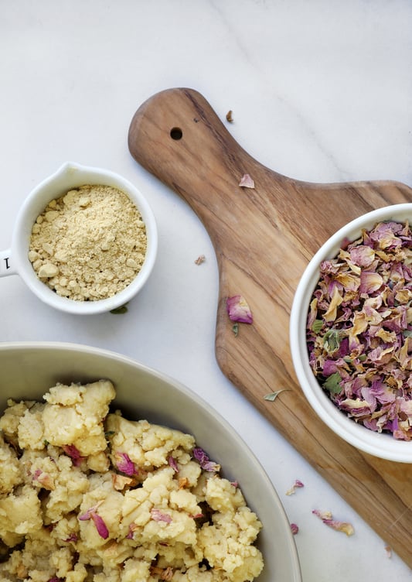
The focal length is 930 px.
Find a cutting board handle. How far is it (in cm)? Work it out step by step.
Position in the image: (188, 148)
Edges: (141, 105), (240, 200)
Size in the image = √((240 - 141)² + (200 - 105)²) = 137 px
Actual size ≈ 9.1 cm
Distance from the camera = focal length · actual size / size in the image = 930 · 9.1 / 137 = 61.8 cm
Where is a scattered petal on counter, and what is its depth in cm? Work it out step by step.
Position in the image: (334, 522)
Edges: (312, 511), (354, 532)
Size in the image = √((354 - 312)² + (532 - 511)²) = 47 px
Actual size ≈ 3.1 cm
Distance from the camera = focal length · actual size / size in the image = 930 · 3.1 / 47 = 61.3 cm
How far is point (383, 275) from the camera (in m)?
0.589
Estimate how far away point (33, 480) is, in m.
0.579
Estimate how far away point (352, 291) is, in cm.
58.1
